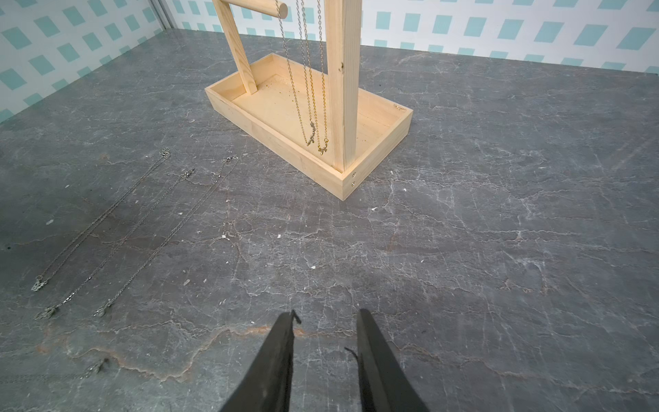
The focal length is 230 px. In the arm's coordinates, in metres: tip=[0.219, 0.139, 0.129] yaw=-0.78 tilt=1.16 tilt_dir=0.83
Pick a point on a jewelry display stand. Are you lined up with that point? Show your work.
Jewelry display stand: pixel (278, 142)
Where the gripper would land if lowered vertically: (336, 367)
Error right in the image: about -0.074 m
Error up in the image: about 0.237 m
Image right, in the arm's axes = (cos(yaw), sin(yaw)) = (cos(-0.78), sin(-0.78)) = (0.711, -0.703)
Image up, in the arm's axes = (-sin(yaw), cos(yaw)) = (0.703, 0.711)
Move = error right * image right + error up * image up = -0.074 * (0.711, -0.703) + 0.237 * (0.703, 0.711) = (0.114, 0.221) m
New position = tip + move = (0.219, 0.139) + (0.114, 0.221) = (0.333, 0.360) m
Distance to move = sqrt(0.114^2 + 0.221^2) = 0.249 m
Lined up (within 0.02 m)? 0.249 >= 0.02, so no
